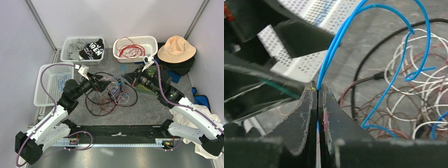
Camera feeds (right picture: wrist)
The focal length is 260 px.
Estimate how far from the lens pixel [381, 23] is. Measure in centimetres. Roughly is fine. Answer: Its depth is about 61 centimetres.
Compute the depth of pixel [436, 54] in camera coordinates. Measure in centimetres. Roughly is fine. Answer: About 50 centimetres from the camera.
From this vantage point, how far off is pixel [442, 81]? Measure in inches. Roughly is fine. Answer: I'd say 19 inches.
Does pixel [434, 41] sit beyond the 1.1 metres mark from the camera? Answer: No
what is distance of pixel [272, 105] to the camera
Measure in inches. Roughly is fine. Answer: 9 inches, roughly.
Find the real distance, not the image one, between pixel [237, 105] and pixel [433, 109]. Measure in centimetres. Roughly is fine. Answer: It's about 34 centimetres.
